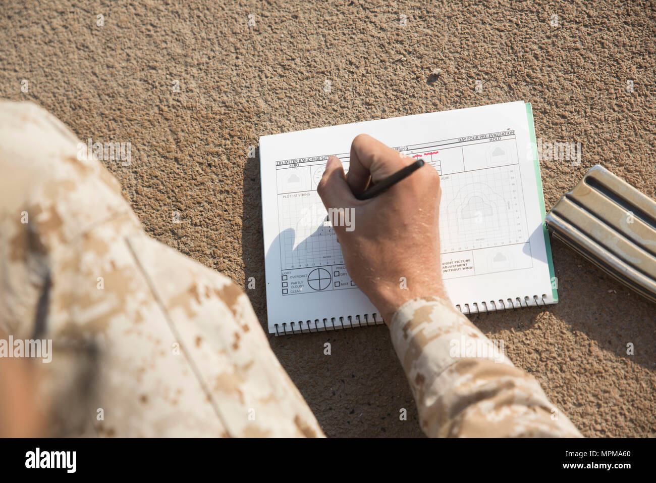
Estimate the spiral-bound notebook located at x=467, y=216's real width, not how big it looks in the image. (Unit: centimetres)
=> 22.0 centimetres, roughly.
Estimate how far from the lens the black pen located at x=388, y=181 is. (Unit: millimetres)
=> The depth is 359 millimetres.
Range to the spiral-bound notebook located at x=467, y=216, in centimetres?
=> About 40.0 centimetres.
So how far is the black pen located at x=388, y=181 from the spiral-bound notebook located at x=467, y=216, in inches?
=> The distance is about 3.2 inches.
